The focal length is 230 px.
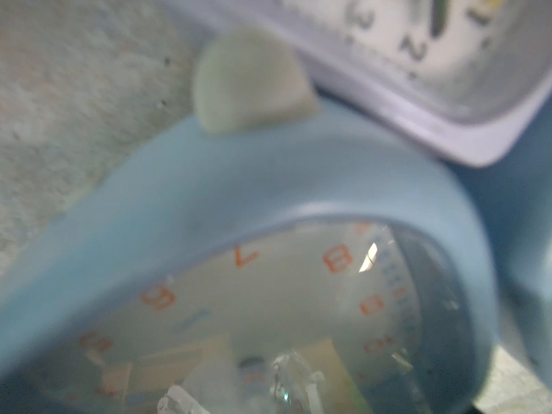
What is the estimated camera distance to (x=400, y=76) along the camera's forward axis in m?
0.050

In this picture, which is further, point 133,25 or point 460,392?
point 460,392

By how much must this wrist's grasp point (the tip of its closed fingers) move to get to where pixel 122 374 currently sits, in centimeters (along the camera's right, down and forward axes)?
(-4.2, -0.2, -2.5)

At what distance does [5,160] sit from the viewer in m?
0.059

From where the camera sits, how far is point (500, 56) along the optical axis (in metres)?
0.052

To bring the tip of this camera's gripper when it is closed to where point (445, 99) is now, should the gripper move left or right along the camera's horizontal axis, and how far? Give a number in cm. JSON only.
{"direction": "right", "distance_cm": 4.3}

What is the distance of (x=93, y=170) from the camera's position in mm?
64

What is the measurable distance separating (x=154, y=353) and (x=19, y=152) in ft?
0.222

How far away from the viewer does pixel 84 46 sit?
0.053m

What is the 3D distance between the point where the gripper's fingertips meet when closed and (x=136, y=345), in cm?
4.6

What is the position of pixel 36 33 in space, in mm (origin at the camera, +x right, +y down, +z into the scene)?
(-56, -38, 51)

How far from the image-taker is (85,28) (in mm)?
51

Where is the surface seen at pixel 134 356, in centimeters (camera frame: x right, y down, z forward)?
(-4.5, 4.4, 6.9)

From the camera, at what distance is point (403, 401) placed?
0.080 m

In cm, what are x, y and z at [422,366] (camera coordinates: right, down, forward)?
(4.7, 4.9, 7.8)

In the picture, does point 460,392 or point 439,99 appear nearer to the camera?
point 439,99

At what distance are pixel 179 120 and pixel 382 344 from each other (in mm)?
91

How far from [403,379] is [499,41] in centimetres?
9.0

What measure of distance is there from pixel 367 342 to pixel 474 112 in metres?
0.068

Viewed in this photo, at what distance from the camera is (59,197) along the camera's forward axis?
65 millimetres

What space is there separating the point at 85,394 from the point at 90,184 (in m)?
0.056

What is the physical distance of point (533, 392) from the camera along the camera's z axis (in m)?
0.139
